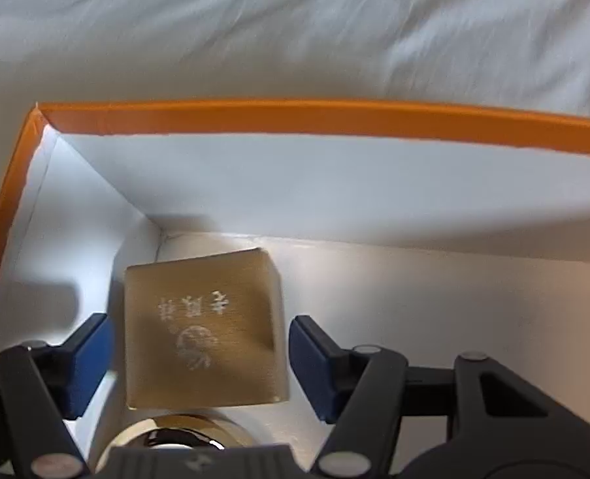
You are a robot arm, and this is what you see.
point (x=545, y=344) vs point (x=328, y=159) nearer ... Point (x=328, y=159).
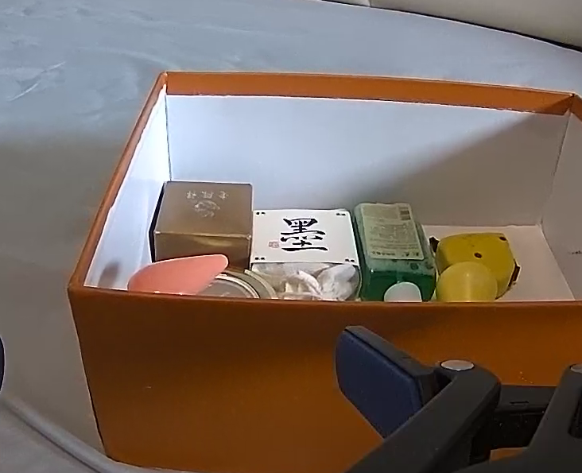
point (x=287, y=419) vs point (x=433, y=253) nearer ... Point (x=287, y=419).
